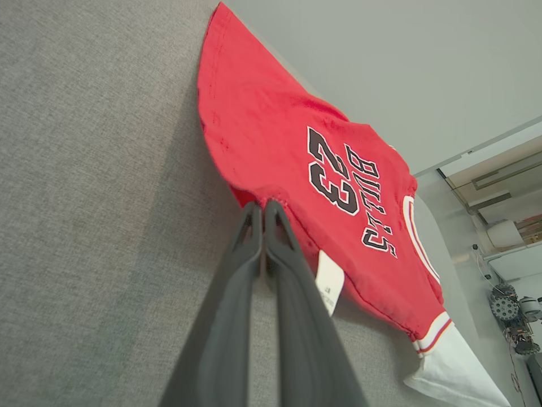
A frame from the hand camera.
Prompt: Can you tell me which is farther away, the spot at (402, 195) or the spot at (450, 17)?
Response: The spot at (450, 17) lies farther out.

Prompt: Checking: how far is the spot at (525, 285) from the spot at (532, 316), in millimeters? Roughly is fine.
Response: About 682 mm.

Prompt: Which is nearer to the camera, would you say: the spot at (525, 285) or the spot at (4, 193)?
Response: The closer one is the spot at (4, 193).

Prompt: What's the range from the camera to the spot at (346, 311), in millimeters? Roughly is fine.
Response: The spot at (346, 311) sits about 256 mm away.

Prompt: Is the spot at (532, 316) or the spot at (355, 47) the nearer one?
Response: The spot at (355, 47) is nearer the lens.

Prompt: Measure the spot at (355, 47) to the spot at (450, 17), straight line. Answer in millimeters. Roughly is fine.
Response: Estimated: 205 mm.

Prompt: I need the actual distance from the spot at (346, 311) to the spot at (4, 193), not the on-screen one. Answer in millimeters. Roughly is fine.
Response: roughly 256 mm

